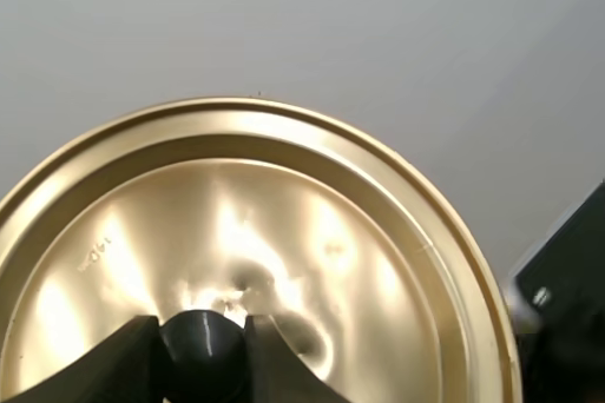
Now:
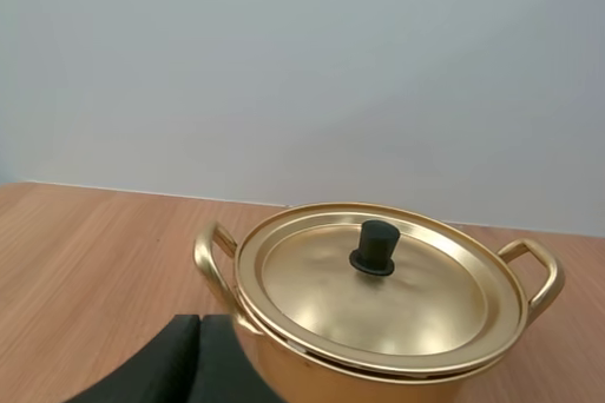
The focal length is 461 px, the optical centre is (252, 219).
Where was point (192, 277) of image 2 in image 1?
out of view
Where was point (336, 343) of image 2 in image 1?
out of view
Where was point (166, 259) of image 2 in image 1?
out of view
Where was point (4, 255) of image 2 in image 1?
out of view
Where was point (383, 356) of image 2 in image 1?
out of view
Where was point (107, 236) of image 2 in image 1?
out of view
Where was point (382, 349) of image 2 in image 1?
out of view
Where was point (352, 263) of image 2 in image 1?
out of view
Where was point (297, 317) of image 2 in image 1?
out of view
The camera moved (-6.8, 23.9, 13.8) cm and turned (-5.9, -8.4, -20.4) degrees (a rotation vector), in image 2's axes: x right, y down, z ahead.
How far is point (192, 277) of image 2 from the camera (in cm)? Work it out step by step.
In image 1: out of view, so can't triangulate
Depth ≈ 37.8 cm
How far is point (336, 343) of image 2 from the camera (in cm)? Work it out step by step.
In image 1: out of view, so can't triangulate
Depth ≈ 22.1 cm
